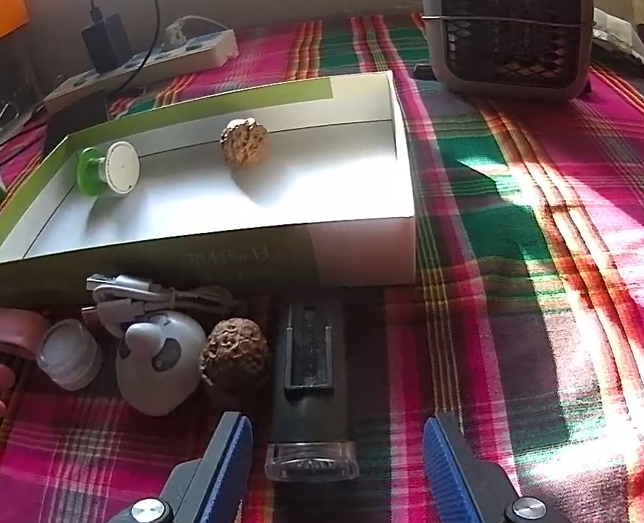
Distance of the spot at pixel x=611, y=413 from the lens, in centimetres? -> 12.3 cm
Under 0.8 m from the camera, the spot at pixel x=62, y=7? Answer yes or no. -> Yes
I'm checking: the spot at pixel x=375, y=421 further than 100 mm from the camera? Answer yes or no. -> Yes
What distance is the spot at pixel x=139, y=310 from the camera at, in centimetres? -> 16.3 cm
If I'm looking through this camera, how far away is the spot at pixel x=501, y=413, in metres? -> 0.133 m
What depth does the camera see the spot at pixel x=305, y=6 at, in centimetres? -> 54.6 cm
